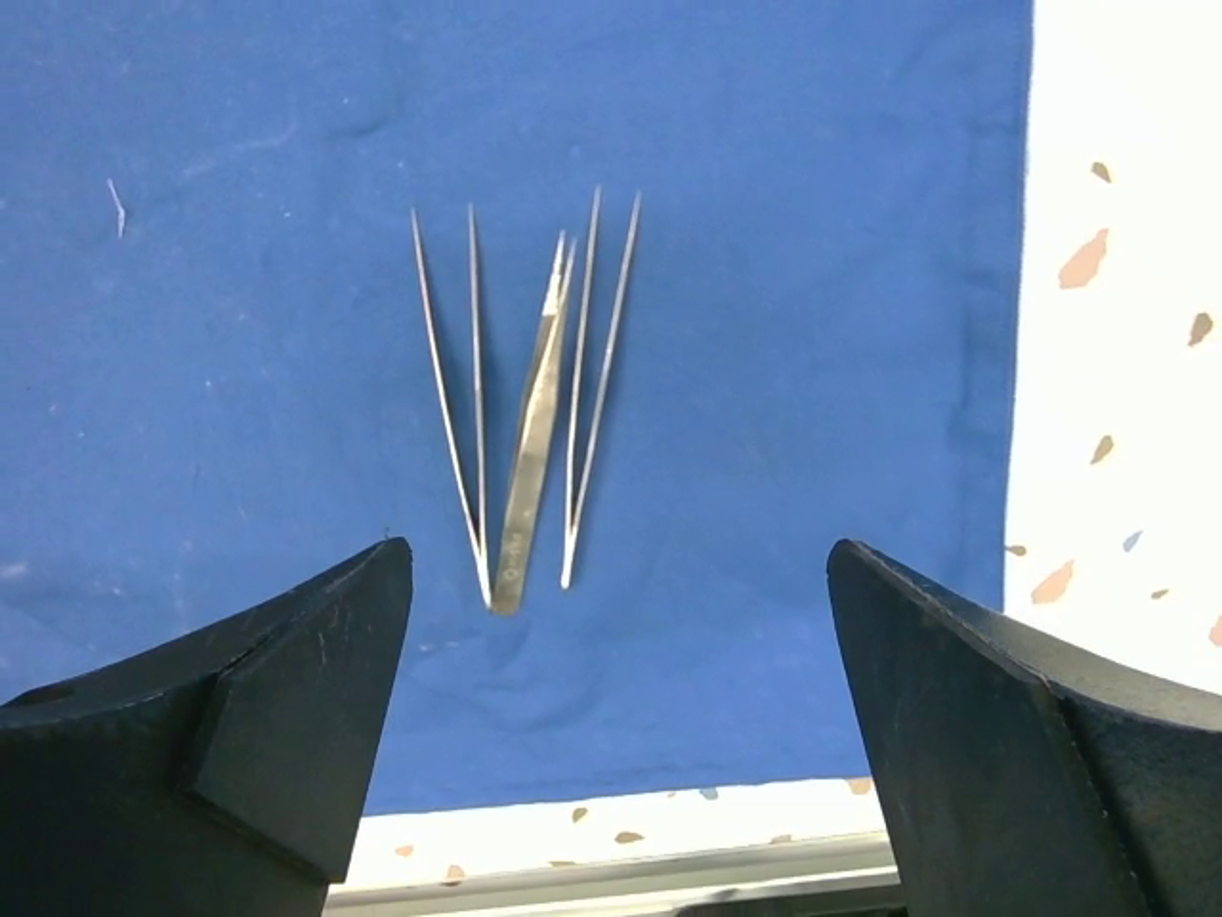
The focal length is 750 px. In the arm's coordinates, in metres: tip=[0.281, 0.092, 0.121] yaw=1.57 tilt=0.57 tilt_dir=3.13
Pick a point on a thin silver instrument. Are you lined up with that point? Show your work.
Thin silver instrument: at (575, 501)
Where the gripper would land: (622, 431)
Offset right in the picture ≈ -0.016 m
Offset up in the picture ≈ -0.024 m
Picture right, in the arm's axes = (cos(yaw), sin(yaw)) = (cos(1.57), sin(1.57)) = (0.001, 1.000)
Picture up, in the arm's axes = (-sin(yaw), cos(yaw)) = (-1.000, 0.001)
Move = offset right * picture right + offset up * picture up = -0.016 * (0.001, 1.000) + (-0.024) * (-1.000, 0.001) = (0.024, -0.016) m
Goal = tip + move = (0.281, 0.092) + (0.024, -0.016) = (0.305, 0.076) m
Length of the move = sqrt(0.024^2 + (-0.016)^2) = 0.029 m
Lined up (within 0.02 m)? 0.029 >= 0.02, so no
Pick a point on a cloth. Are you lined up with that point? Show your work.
Cloth: at (218, 400)
Where the gripper would land: (622, 431)
Offset right in the picture ≈ -0.130 m
Offset up in the picture ≈ 0.012 m
Picture right, in the arm's axes = (cos(yaw), sin(yaw)) = (cos(1.57), sin(1.57)) = (0.001, 1.000)
Picture up, in the arm's axes = (-sin(yaw), cos(yaw)) = (-1.000, 0.001)
Move = offset right * picture right + offset up * picture up = -0.130 * (0.001, 1.000) + 0.012 * (-1.000, 0.001) = (-0.012, -0.130) m
Goal = tip + move = (0.281, 0.092) + (-0.012, -0.130) = (0.269, -0.038) m
Length of the move = sqrt((-0.012)^2 + (-0.130)^2) = 0.131 m
Lined up (within 0.02 m)? 0.131 >= 0.02, so no
